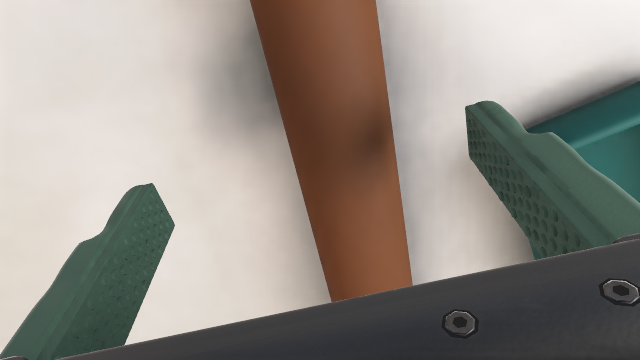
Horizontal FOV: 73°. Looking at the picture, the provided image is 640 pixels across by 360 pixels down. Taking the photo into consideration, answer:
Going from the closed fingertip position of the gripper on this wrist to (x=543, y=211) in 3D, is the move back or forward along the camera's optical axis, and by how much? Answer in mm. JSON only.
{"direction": "back", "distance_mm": 56}

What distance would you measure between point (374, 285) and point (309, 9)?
123mm

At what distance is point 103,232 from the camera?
129 mm

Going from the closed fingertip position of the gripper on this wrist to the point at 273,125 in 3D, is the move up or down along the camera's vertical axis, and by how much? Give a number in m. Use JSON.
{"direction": "up", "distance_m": 0.022}

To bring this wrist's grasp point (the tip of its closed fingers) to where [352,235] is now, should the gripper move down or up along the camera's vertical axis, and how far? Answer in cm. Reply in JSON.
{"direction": "down", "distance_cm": 2.7}

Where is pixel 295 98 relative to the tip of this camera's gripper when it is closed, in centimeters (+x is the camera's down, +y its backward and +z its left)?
(-2.6, -0.2, 0.5)

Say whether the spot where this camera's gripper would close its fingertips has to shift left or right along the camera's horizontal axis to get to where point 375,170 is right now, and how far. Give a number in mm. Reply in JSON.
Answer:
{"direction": "right", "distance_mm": 25}

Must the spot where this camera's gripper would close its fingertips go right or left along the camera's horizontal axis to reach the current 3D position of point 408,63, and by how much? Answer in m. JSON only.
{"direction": "right", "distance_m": 0.042}

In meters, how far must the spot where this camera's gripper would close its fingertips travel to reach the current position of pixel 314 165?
0.02

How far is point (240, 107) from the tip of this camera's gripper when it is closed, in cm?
6.3

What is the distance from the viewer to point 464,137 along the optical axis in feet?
0.69

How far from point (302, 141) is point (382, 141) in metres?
0.03

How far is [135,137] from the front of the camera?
203mm

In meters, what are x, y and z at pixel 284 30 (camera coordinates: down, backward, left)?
(-0.049, -0.141, 0.012)

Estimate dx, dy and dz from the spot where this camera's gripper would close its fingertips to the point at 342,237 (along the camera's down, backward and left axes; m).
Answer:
(0.028, -0.031, -0.013)

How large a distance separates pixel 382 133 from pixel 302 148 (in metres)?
0.03

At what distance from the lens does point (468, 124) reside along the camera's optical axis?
0.460ft

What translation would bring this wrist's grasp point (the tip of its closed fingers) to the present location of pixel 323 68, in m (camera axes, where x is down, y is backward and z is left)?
(-0.034, 0.007, -0.005)

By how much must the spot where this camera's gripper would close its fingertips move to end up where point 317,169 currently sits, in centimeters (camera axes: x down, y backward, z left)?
(0.0, -1.6, -0.2)

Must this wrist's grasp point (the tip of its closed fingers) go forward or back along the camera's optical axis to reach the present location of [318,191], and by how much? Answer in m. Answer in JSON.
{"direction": "forward", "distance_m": 0.023}
